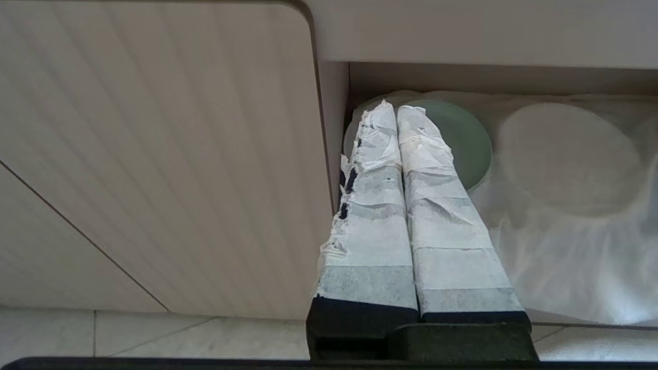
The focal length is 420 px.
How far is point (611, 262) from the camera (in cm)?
63.7
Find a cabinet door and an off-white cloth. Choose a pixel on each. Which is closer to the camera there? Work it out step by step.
Cabinet door: at (131, 153), depth ~ 45.2 cm
Off-white cloth: at (590, 229), depth ~ 61.3 cm
Compare the depths: 45.2 < 61.3
Answer: cabinet door
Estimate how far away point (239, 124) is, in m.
0.41
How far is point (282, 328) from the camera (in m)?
0.95
